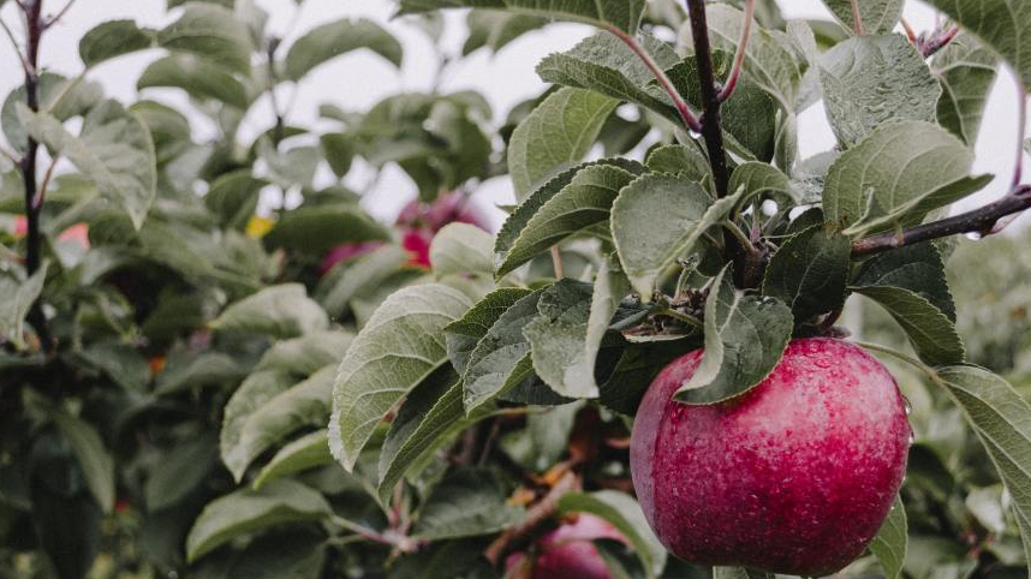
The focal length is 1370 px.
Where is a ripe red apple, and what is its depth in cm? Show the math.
Position in the image: (774, 463)
Opposite edges: (636, 495), (907, 428)
Span in the image = √((907 − 636)² + (495 − 428)²) = 279 px
True span ≈ 7.8 cm
Distance from the camera = focal length × true span ÷ span in the image = 1370 × 7.8 ÷ 279 = 38.3 cm
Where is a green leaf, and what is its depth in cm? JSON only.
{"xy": [1021, 469], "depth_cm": 40.2}
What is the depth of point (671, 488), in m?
0.391
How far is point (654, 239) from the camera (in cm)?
35.7
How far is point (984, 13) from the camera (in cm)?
37.4
